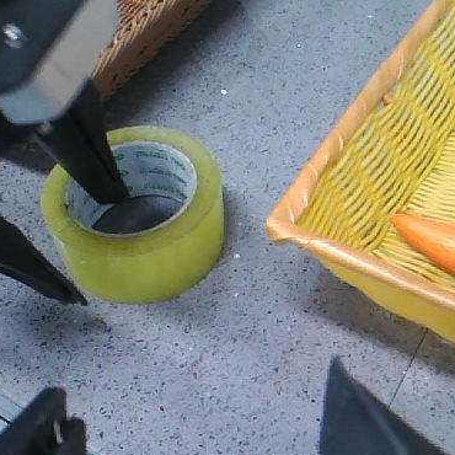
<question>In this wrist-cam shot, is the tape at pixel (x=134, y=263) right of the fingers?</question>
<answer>no</answer>
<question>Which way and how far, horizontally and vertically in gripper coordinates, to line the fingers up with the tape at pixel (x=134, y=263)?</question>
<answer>Shift 3.4 centimetres to the left and 5.1 centimetres down.</answer>
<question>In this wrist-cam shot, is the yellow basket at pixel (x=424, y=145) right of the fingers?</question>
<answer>yes</answer>
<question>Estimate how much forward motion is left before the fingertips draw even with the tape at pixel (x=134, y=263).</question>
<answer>Around 22.2 centimetres to go.</answer>
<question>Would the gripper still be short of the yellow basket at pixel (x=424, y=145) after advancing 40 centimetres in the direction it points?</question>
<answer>no</answer>
